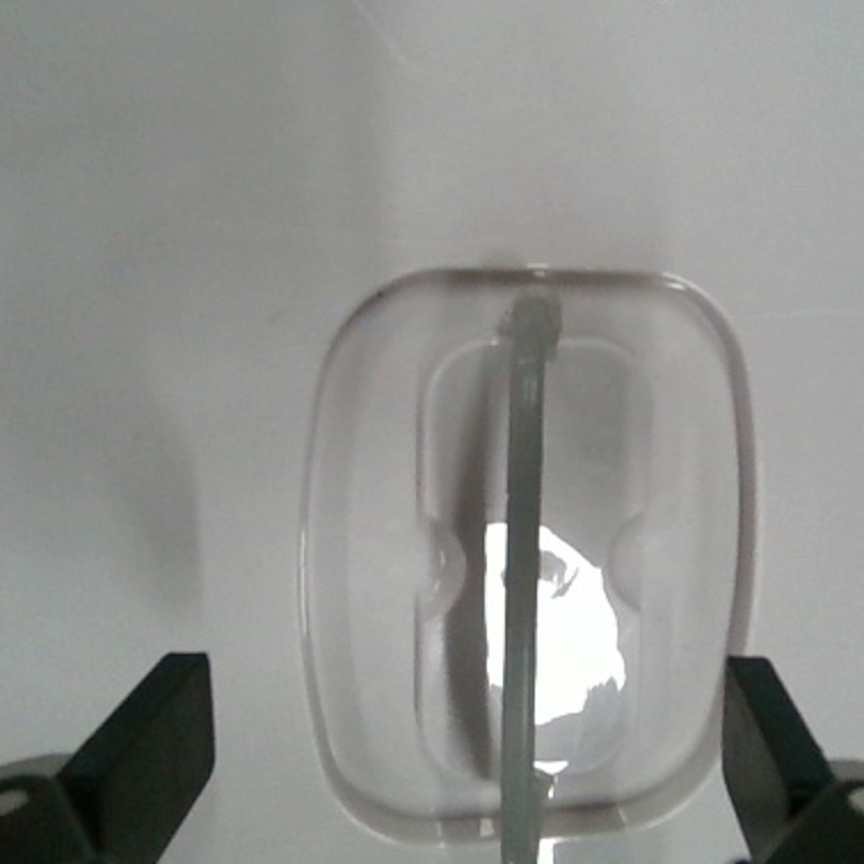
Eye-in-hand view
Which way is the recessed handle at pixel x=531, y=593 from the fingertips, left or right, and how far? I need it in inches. right by 0.5 in
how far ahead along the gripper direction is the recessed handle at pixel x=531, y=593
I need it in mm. 22 mm
